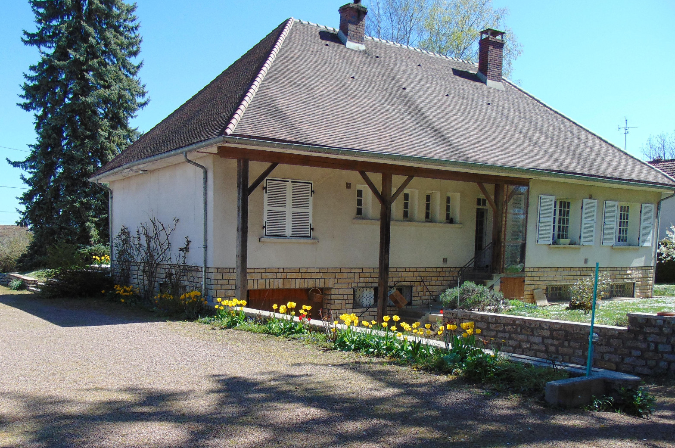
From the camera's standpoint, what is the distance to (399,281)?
1366 centimetres

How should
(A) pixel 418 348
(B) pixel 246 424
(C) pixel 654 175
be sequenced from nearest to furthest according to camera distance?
1. (B) pixel 246 424
2. (A) pixel 418 348
3. (C) pixel 654 175

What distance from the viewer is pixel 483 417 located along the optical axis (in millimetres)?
4729

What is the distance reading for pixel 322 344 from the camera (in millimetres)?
7636

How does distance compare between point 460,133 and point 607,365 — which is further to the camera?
point 460,133

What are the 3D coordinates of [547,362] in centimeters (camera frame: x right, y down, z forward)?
(227, 150, 619)

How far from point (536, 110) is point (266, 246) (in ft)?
36.3

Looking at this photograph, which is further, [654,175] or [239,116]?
[654,175]

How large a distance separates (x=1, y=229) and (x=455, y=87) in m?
37.2

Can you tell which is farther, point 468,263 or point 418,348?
point 468,263

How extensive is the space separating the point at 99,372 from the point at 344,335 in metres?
2.98

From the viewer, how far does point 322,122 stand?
1130 cm

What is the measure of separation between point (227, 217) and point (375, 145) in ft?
10.4

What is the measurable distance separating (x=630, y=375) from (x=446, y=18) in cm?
2407

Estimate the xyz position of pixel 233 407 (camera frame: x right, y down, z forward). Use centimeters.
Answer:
(-88, 155, 482)

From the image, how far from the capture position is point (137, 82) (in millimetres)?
24446

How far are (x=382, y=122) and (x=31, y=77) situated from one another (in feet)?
54.8

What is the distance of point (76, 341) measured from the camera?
7.95 metres

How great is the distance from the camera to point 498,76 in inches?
726

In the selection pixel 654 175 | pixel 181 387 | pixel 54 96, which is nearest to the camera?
pixel 181 387

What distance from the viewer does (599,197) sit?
1617 cm

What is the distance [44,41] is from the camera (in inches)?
886

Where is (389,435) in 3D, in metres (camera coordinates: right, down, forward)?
(0.38, 1.57, 4.25)
